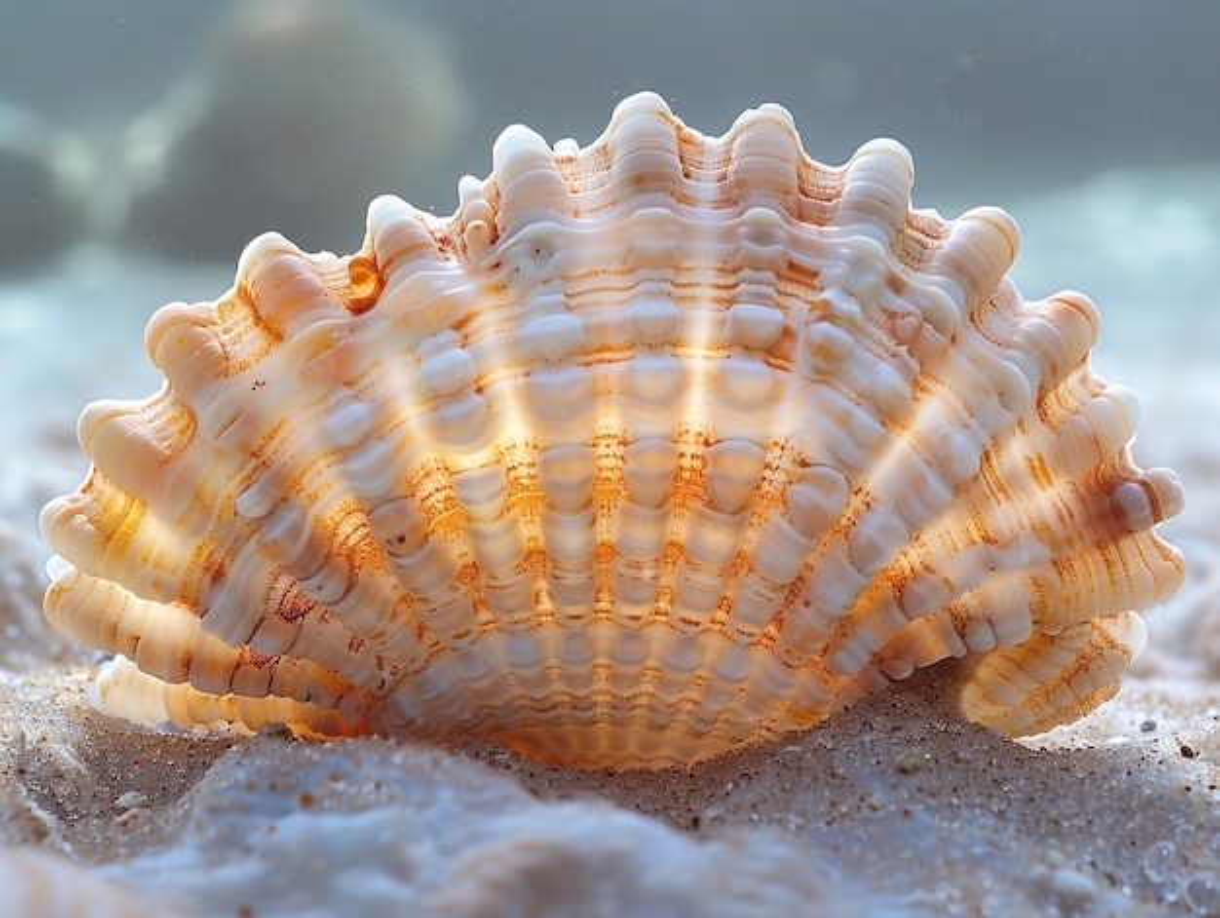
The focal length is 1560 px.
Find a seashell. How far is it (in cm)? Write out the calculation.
Pixel: (618, 468)
Endpoints: (49, 507), (1133, 429)
Size in pixels = √((1133 − 49)² + (507 − 429)²) = 1087 px
Actual size ≈ 6.2 cm
Distance = focal length × actual size ÷ size in pixels = 1560 × 6.2 ÷ 1087 = 8.9 cm
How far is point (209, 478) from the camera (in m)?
0.088
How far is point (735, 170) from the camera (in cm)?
9.1
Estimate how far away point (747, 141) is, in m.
0.091
